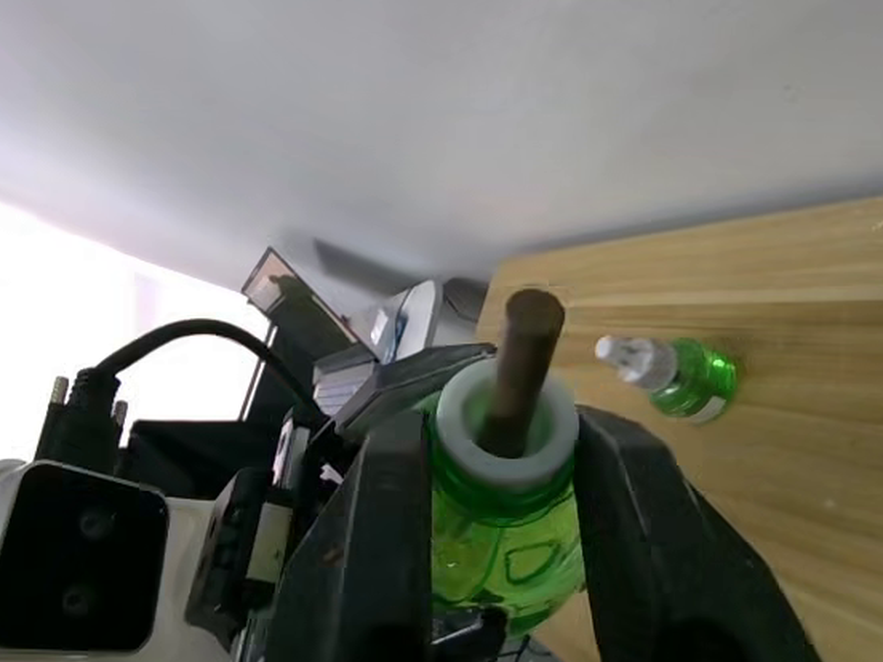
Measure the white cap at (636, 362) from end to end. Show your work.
Actual size ≈ 4.0 cm
Edges: (604, 361), (678, 365)
Size in the image = sqrt((678 - 604)^2 + (365 - 361)^2) = 74 px
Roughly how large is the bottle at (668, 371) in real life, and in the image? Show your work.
Actual size ≈ 8.0 cm
Edges: (601, 338), (730, 402)
Size in the image = sqrt((730 - 601)^2 + (402 - 338)^2) = 144 px
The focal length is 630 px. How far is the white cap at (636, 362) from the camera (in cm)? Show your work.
Depth = focal length * actual size / size in the image = 630 * 4.0 / 74 = 34.1 cm
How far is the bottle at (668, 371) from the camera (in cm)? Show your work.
Depth = focal length * actual size / size in the image = 630 * 8.0 / 144 = 35.0 cm
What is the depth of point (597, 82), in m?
0.31
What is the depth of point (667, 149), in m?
0.35
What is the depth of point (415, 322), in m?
0.83
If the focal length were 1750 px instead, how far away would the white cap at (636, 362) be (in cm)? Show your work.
Depth = focal length * actual size / size in the image = 1750 * 4.0 / 74 = 94.6 cm
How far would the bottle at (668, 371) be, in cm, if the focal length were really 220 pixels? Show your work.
Depth = focal length * actual size / size in the image = 220 * 8.0 / 144 = 12.2 cm
